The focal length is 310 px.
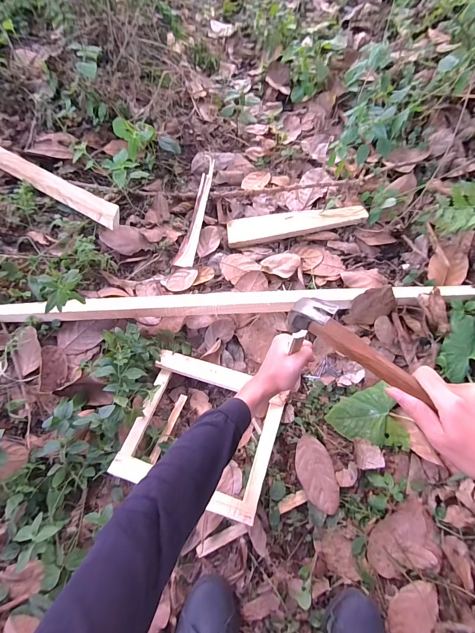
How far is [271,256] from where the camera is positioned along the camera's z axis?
30.48 inches

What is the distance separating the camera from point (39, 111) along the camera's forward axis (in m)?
0.885

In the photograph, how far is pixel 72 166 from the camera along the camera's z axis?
816 millimetres

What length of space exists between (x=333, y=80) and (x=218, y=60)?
37.3cm

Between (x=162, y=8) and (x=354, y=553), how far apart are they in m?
1.306

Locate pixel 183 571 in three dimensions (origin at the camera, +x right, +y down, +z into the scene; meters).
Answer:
(-0.093, 0.439, 0.540)

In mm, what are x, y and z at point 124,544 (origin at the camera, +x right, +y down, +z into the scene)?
(-110, 222, 306)

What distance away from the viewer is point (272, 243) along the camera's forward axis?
2.659 ft

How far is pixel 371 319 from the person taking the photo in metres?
0.681

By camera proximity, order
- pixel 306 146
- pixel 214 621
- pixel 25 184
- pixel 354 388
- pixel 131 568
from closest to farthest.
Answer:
pixel 131 568 → pixel 214 621 → pixel 354 388 → pixel 25 184 → pixel 306 146

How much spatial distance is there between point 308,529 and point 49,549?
44.4 centimetres

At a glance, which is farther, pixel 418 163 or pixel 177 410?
pixel 418 163

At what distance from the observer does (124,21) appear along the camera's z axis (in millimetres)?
786

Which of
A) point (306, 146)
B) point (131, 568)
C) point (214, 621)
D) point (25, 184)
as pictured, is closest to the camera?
point (131, 568)

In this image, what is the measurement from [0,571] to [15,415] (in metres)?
0.250

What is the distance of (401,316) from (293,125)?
2.201 feet

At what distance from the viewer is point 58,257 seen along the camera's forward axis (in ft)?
2.340

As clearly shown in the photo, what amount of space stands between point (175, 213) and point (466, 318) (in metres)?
0.703

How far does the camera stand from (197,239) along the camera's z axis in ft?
2.594

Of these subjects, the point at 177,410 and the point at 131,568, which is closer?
the point at 131,568

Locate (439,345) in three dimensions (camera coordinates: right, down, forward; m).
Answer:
(0.414, 0.060, 0.643)

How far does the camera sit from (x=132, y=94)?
2.620 feet

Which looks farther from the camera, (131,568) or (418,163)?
(418,163)
